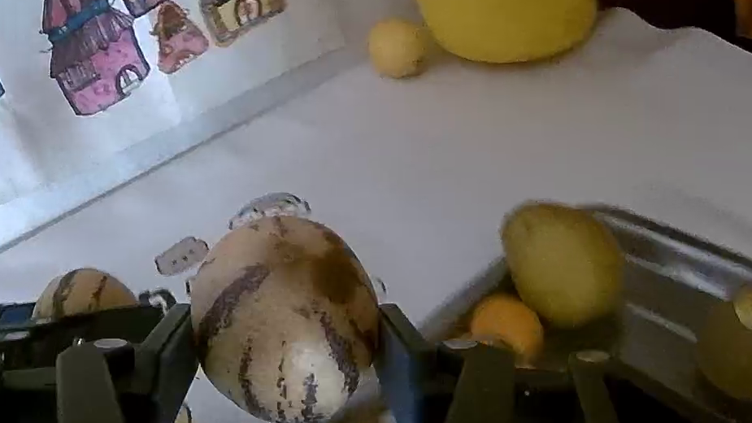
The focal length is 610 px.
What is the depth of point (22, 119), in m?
0.46
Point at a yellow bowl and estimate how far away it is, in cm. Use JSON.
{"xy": [480, 17], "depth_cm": 48.1}
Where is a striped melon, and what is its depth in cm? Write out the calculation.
Position in the image: (285, 307)
Opposite edges: (228, 397), (340, 239)
Apparent size = sqrt((340 - 228)^2 + (397 - 239)^2) = 194 px
Physical size: about 4.1 cm
Distance from the camera = focal length * physical size / apparent size = 610 * 4.1 / 194 = 12.9 cm
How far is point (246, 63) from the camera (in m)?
0.55
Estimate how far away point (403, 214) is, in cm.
39.9
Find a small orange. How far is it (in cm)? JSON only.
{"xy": [502, 318], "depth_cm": 26.7}
